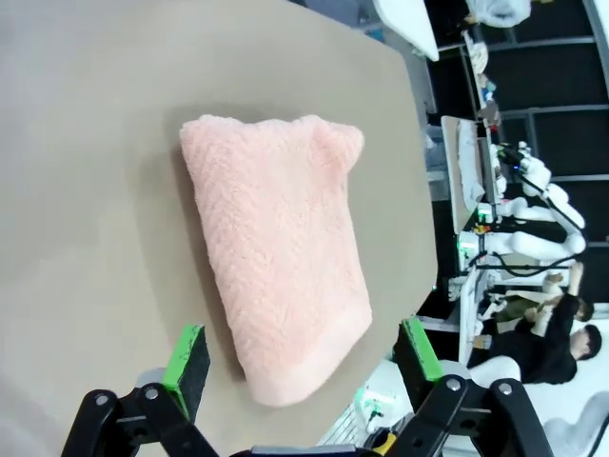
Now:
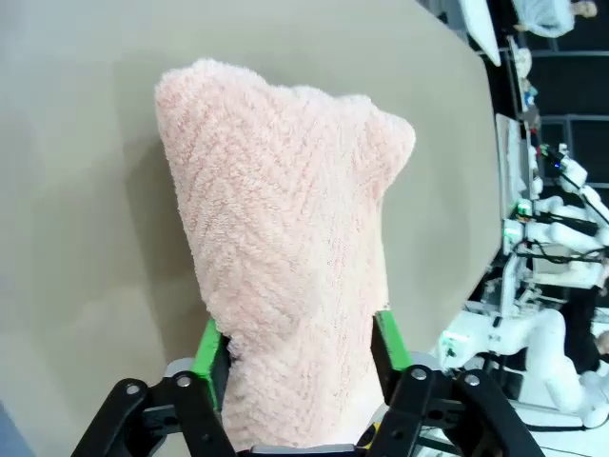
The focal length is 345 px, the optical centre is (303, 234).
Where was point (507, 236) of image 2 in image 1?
[462, 251]
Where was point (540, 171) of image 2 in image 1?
[504, 170]
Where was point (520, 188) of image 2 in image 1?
[478, 194]
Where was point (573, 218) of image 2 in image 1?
[539, 220]
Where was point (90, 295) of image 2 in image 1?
out of view
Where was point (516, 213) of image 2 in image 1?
[474, 221]
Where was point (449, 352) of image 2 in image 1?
[375, 413]
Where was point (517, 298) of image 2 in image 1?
[480, 312]
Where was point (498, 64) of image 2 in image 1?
[435, 59]
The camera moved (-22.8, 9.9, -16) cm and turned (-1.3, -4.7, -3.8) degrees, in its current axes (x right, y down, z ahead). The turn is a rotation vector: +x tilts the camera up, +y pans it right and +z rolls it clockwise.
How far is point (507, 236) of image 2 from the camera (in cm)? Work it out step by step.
In image 1: (462, 251)
Lens distortion: too large to triangulate
Depth ≈ 185.2 cm
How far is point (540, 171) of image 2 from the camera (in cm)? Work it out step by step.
In image 1: (504, 170)
Lens distortion: too large to triangulate
Depth ≈ 389.9 cm
